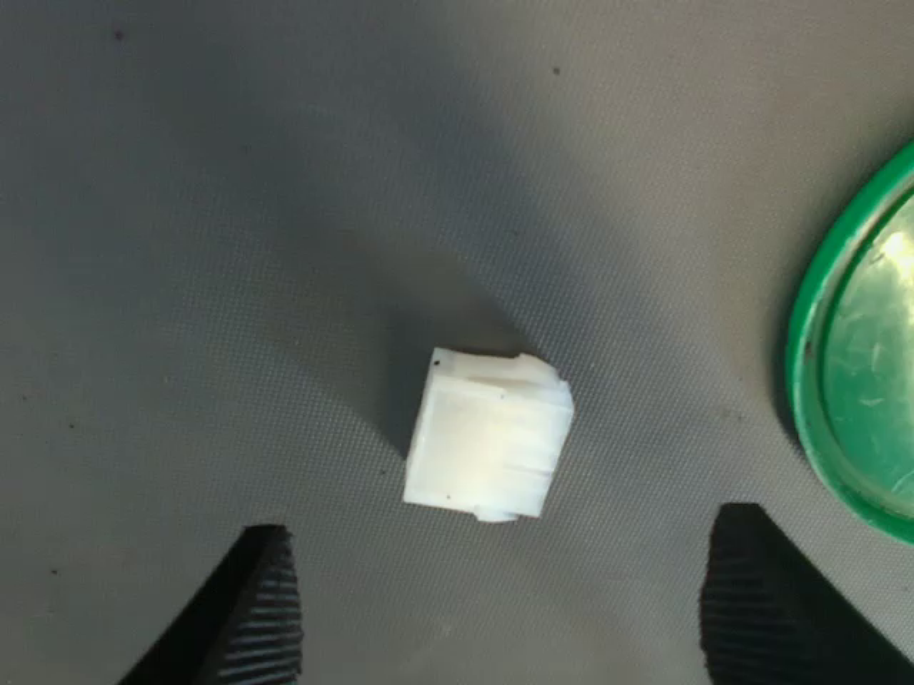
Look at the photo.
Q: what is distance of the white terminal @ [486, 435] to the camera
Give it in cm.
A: 14.3 cm.
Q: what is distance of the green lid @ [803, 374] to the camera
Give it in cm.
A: 14.8 cm.
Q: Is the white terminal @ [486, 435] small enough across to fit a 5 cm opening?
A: yes
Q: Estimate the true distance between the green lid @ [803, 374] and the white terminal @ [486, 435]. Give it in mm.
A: About 55 mm.
